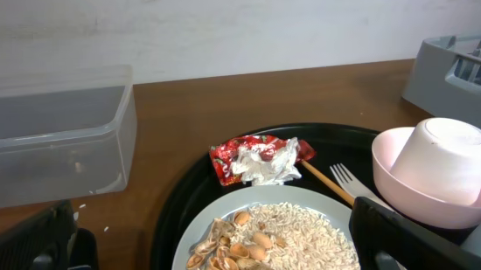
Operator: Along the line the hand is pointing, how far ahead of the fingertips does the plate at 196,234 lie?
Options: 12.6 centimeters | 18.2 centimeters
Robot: 12.6 centimeters
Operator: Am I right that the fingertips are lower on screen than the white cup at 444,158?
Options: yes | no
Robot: yes
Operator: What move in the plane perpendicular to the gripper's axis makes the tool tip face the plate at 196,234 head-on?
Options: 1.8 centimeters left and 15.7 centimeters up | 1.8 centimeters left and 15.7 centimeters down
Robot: 1.8 centimeters left and 15.7 centimeters down
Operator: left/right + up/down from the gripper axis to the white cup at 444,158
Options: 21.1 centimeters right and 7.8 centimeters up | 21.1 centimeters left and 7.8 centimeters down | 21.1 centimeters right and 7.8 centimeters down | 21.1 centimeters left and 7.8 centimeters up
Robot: 21.1 centimeters right and 7.8 centimeters down
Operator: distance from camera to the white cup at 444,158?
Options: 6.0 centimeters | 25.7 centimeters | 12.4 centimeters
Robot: 25.7 centimeters
